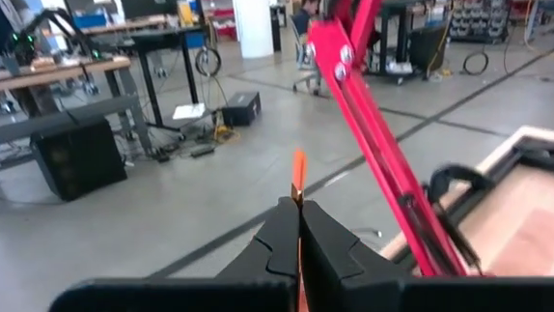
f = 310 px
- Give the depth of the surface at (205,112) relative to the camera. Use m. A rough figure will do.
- 3.2m
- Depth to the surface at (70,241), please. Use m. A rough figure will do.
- 1.7m
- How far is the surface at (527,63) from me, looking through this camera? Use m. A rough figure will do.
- 4.0m
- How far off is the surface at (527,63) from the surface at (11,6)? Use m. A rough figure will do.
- 5.6m
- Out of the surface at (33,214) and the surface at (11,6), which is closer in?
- The surface at (33,214)
